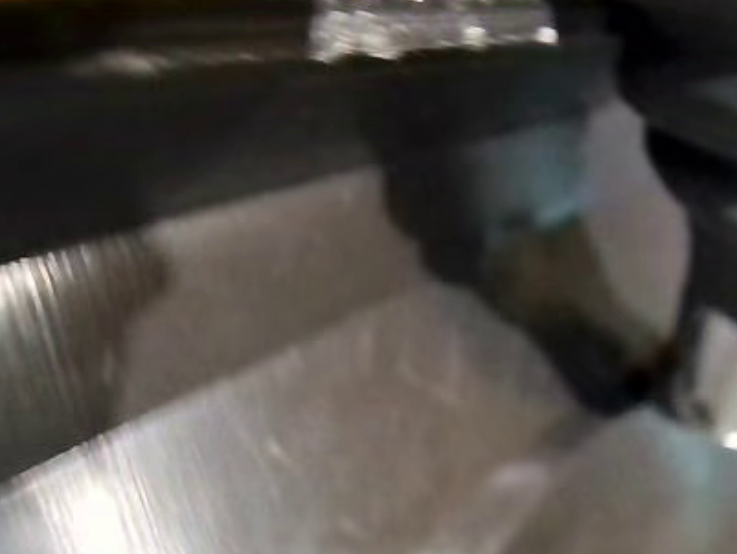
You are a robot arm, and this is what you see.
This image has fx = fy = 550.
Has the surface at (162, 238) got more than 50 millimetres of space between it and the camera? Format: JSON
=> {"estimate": true}
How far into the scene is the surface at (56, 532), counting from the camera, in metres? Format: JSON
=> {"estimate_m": 0.134}
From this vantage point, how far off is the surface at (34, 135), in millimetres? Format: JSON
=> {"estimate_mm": 121}
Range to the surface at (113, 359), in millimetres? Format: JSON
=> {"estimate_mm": 107}
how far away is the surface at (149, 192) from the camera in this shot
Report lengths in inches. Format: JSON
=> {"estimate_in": 3.4}
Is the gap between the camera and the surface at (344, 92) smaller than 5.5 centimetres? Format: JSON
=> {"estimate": false}
